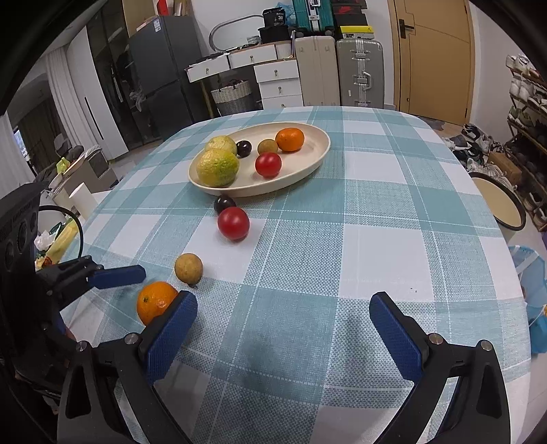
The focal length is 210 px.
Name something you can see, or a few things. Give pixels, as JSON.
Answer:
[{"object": "cream plate", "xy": [317, 153]}]

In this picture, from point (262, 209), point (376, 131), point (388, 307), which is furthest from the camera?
point (376, 131)

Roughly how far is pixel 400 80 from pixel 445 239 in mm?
2408

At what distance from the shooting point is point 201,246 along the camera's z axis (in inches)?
7.61

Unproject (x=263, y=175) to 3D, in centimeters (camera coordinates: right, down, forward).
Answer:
(-2.4, -7.1, 23.7)

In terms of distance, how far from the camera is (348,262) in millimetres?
157

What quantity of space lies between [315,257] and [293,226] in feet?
0.130

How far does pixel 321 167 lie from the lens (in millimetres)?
250

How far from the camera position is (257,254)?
17.6 centimetres

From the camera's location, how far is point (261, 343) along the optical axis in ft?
0.412

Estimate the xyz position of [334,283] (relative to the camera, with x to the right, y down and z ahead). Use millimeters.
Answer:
(37, 35, 147)

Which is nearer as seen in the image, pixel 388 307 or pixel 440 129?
pixel 388 307

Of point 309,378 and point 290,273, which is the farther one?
point 290,273

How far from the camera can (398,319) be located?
76mm

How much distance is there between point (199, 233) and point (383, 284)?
178 mm

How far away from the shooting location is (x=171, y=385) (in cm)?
10.6

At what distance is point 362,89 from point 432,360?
1885mm

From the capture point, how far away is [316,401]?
0.309 feet
